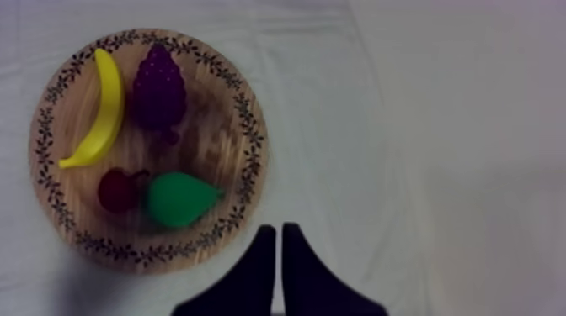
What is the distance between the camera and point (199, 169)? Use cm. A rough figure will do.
39 cm
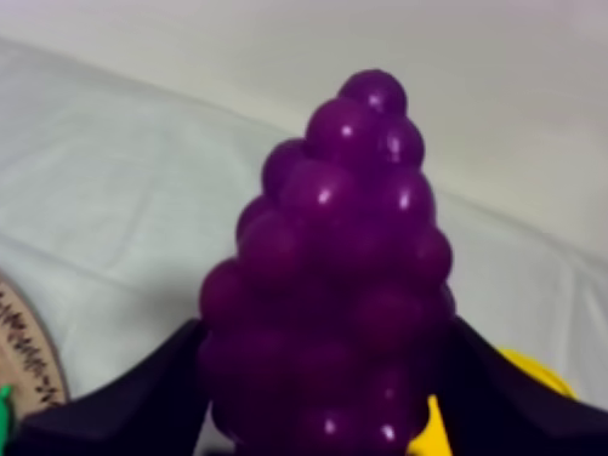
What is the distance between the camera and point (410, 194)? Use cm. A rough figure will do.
11 cm
